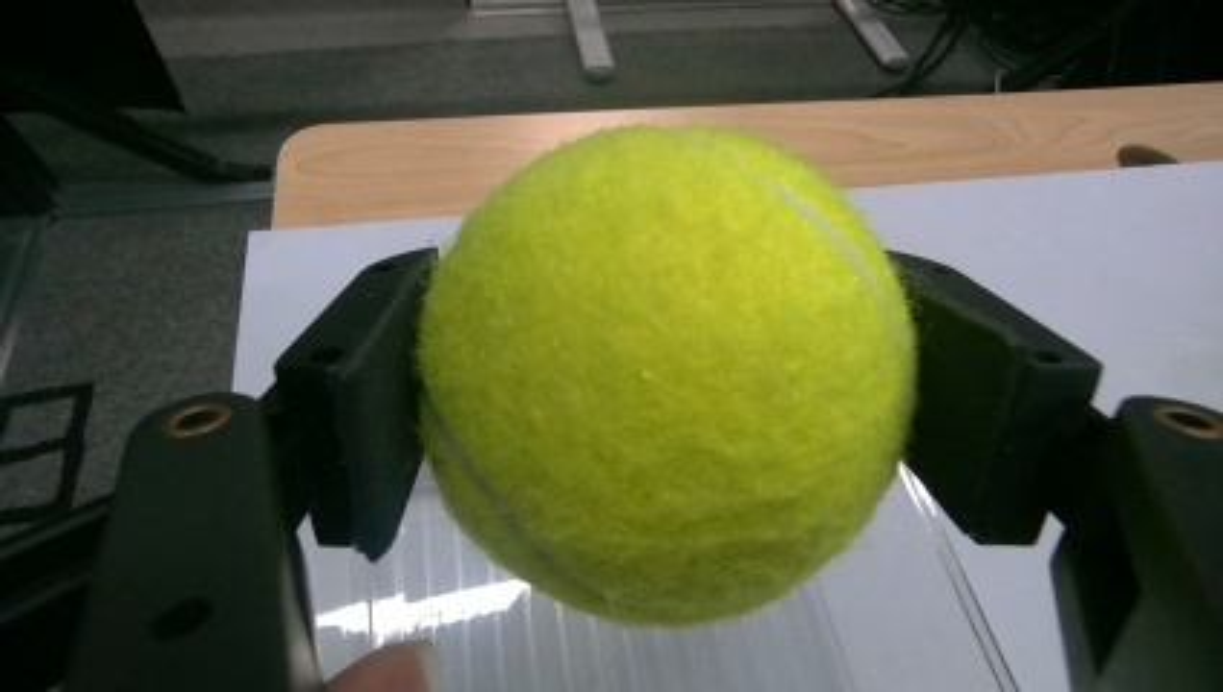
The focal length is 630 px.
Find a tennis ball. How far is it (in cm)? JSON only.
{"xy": [664, 350], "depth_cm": 7.3}
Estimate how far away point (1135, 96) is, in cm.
46.7
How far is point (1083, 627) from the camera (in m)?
0.069
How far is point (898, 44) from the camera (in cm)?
167.0
